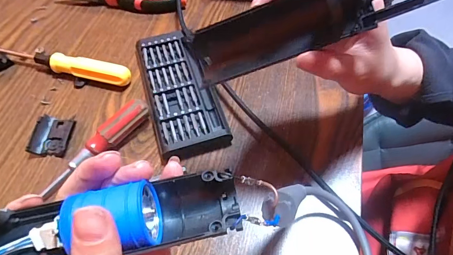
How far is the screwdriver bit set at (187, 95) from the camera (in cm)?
33.9
